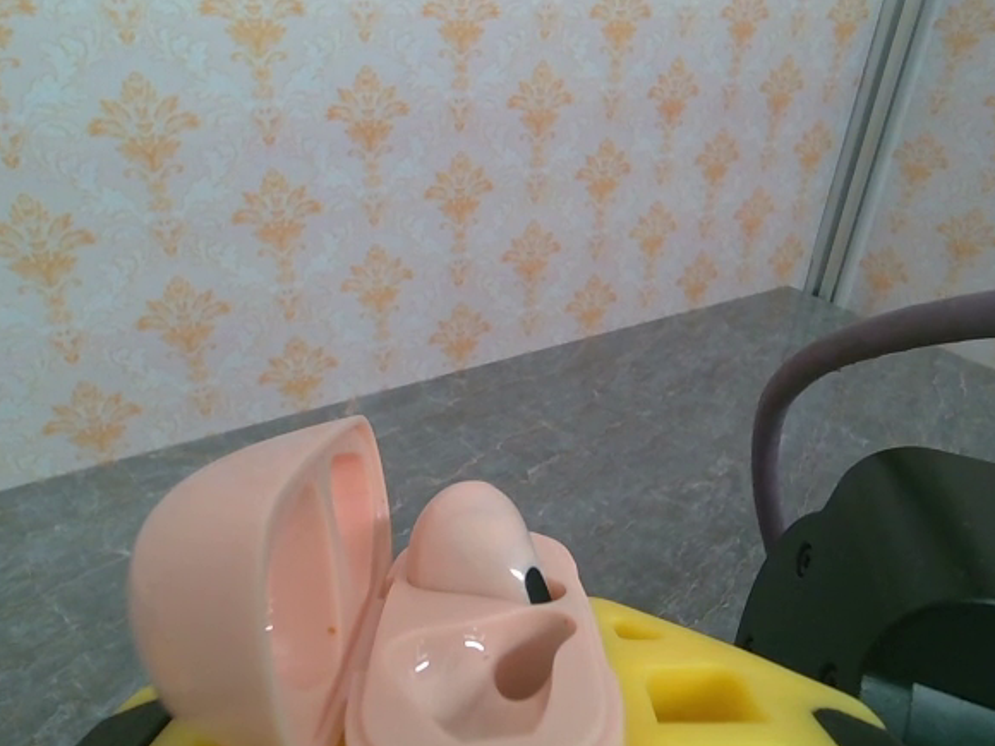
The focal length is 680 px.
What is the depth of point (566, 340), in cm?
65.8
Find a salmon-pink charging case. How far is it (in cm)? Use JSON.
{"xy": [376, 650], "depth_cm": 6.9}
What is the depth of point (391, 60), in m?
0.46
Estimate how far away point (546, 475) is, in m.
0.47
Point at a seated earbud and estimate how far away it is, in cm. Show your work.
Position in the image: (470, 547)
Opposite edges: (412, 530), (532, 546)
Size in the image = √((532 - 412)² + (546 - 530)²) = 121 px
Physical size ≈ 1.6 cm
Depth = focal length · physical size / size in the image = 680 · 1.6 / 121 = 9.0 cm
